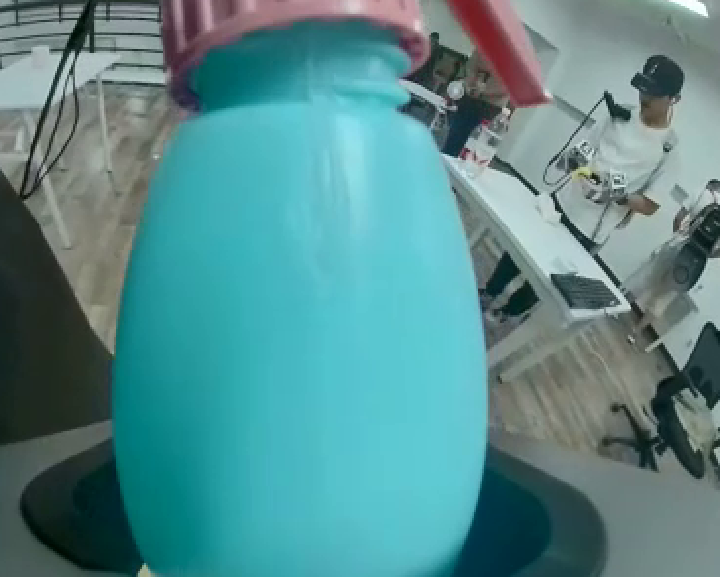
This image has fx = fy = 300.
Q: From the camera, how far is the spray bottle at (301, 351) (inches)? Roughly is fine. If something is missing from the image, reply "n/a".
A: about 3 in
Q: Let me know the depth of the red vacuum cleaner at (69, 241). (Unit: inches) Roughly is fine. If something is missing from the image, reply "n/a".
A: n/a
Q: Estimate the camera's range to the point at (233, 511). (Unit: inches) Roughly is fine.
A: about 3 in
